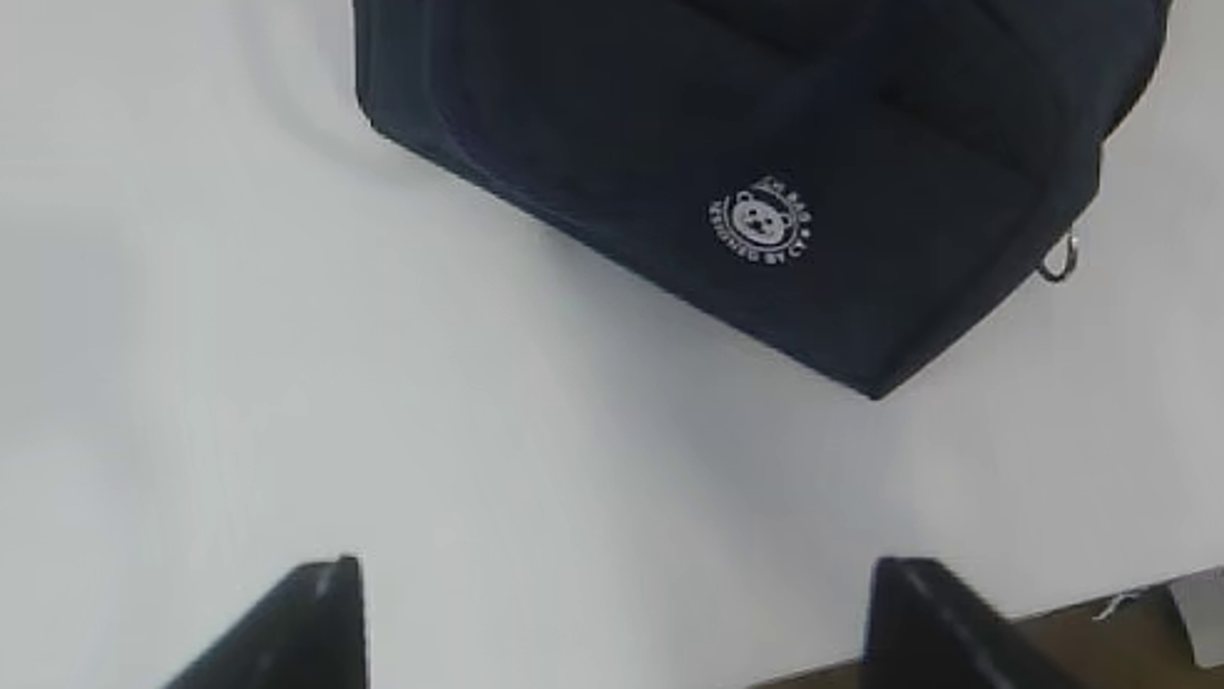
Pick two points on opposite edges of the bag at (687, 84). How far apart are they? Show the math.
Real span ~ 26.3 cm
Edge pixels: (357, 84), (1148, 84)
Apparent span = 1148 - 357 = 791 px
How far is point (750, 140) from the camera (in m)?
0.362
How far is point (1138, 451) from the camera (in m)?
0.427
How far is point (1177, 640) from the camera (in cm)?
105.4
